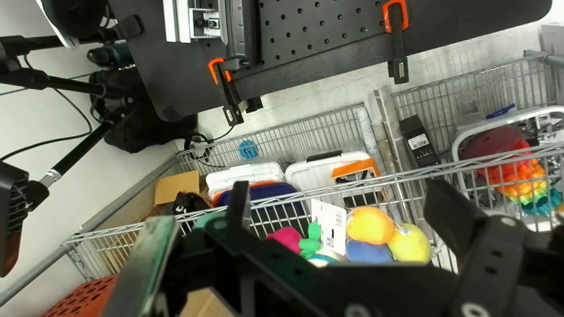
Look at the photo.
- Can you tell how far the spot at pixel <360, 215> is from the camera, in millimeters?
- Around 574 mm.
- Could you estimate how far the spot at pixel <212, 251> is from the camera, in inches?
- Around 4.3 in.
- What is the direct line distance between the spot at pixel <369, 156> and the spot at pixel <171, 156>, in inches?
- Around 34.3 in.
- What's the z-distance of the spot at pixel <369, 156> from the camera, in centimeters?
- Around 102.0 cm.
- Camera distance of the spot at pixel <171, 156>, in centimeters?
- Around 143.7 cm.
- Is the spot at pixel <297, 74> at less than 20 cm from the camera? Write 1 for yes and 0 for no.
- 0
